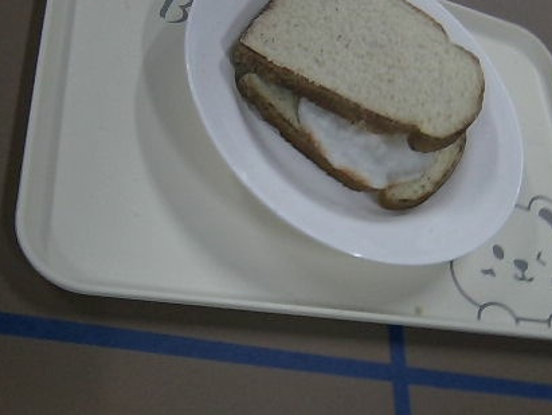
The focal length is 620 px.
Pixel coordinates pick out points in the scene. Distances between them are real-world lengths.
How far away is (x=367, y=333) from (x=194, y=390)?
10.5 centimetres

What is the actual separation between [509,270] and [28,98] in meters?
0.31

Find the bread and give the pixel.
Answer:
[365, 46]

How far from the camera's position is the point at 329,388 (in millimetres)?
321

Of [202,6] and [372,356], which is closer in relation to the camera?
[372,356]

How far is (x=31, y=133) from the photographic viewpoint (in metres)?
0.30

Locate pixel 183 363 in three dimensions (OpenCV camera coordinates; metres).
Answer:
(-0.045, 0.075, 0.297)

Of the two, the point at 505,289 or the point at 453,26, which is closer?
the point at 505,289

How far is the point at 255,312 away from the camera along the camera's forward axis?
0.32 meters

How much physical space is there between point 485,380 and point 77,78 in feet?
0.94

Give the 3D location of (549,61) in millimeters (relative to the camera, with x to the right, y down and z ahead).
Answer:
(219, -117, 511)

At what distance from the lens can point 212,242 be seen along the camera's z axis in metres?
0.33

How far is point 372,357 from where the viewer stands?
1.113 feet

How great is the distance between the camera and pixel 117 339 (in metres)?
0.29

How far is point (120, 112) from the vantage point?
1.120 feet

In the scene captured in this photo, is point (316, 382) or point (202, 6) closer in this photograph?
point (316, 382)

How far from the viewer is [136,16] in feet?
1.22

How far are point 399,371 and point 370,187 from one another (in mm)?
107
